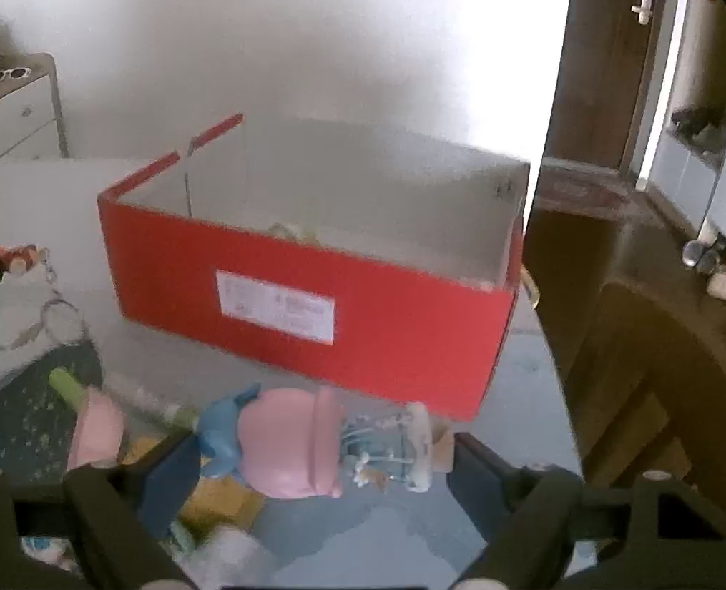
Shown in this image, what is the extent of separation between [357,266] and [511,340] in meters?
0.172

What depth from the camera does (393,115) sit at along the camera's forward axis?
1.210m

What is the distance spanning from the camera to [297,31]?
109.2cm

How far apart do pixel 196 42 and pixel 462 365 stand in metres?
1.115

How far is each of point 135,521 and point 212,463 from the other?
2.38 inches

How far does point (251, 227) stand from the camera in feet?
1.635

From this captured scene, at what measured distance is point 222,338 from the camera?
350 millimetres

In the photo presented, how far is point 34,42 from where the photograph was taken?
3.503 ft

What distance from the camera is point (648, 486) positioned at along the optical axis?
8.5cm

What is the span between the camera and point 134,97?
1.177 metres

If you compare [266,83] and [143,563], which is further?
[266,83]

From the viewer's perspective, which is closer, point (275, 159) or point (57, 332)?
point (57, 332)

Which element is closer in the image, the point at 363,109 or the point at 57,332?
the point at 57,332

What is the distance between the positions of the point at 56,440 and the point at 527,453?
291mm

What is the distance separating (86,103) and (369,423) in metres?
1.363

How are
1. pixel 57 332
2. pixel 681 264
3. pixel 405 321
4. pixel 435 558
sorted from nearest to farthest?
pixel 435 558 < pixel 405 321 < pixel 57 332 < pixel 681 264

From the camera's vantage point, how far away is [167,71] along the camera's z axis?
45.02 inches

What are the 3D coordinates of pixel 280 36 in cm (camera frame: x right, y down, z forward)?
(-17.8, -58.8, 109.9)

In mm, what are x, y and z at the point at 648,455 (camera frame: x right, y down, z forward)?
(256, 139, 410)

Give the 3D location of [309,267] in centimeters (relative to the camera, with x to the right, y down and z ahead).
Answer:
(-2.9, -1.5, 28.8)

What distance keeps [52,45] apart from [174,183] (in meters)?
1.082

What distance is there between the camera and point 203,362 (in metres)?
0.348

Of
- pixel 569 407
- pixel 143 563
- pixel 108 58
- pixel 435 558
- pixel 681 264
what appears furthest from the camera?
pixel 681 264
